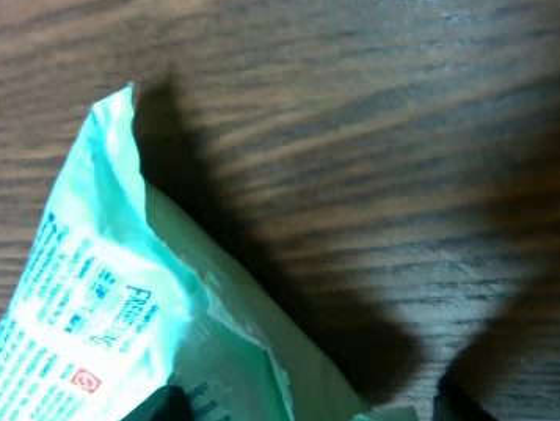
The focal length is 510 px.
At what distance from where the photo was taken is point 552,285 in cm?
7.3

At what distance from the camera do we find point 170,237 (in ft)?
0.287

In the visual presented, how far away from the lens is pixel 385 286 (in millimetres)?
86

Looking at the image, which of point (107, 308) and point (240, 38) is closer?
point (240, 38)

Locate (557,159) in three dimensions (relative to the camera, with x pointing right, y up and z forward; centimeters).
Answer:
(3.7, 0.7, 6.5)

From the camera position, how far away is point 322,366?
0.308 feet

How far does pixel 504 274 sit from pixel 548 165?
1.9 centimetres

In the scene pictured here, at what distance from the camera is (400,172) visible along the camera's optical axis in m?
0.075

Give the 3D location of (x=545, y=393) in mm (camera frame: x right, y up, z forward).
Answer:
(45, -31, 82)

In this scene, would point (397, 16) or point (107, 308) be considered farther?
point (107, 308)

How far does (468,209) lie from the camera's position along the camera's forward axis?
0.241 feet

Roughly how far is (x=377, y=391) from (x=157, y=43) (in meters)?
0.075

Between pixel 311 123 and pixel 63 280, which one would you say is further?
pixel 63 280

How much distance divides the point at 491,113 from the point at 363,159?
2.0cm

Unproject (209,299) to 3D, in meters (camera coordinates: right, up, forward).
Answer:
(-0.012, -0.015, 0.087)

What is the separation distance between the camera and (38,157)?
10.8cm

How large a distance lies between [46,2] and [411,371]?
3.58 inches

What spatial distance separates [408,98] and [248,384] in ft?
0.181

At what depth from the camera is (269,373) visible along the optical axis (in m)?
0.090

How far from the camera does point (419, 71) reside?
2.66 inches

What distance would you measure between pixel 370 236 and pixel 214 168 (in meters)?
0.030
